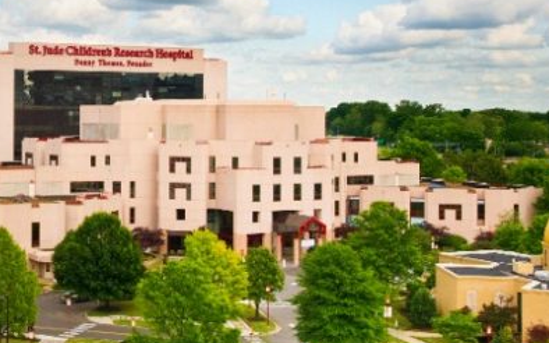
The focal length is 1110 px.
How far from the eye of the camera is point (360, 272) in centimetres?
7259

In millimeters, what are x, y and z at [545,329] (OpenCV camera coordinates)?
(19496, 11388, 79735)

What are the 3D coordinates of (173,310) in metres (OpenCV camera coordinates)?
(-5.07, 6.95, 55.34)

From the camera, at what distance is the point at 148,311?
184ft

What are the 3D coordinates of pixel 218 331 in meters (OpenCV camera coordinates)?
(-2.90, 8.19, 56.62)

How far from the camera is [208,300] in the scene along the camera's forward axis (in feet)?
184

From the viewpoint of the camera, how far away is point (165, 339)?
183 feet

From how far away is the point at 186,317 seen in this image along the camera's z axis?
55579 mm

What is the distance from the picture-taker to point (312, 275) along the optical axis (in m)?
73.3

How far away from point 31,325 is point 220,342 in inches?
1039

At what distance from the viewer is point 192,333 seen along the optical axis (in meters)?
55.1

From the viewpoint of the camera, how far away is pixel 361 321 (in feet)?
233

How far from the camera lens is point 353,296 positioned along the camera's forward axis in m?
71.9

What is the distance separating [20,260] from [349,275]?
76.7 feet
